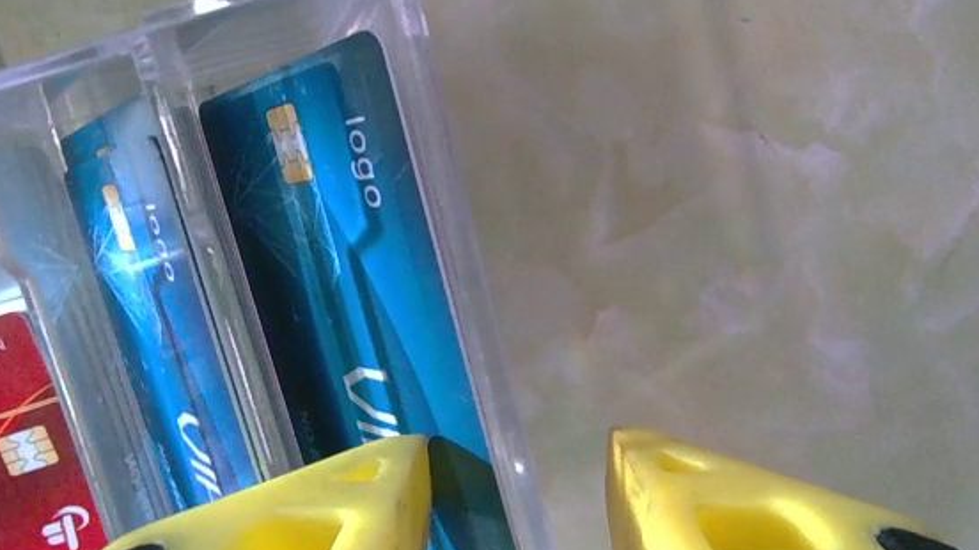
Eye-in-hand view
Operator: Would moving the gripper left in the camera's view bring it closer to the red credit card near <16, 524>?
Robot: Yes
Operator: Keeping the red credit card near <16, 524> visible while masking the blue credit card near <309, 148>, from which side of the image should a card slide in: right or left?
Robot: Right
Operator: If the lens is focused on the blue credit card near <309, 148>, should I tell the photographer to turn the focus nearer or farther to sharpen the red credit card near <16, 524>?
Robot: Farther
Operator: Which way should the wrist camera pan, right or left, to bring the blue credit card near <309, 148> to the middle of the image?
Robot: Left
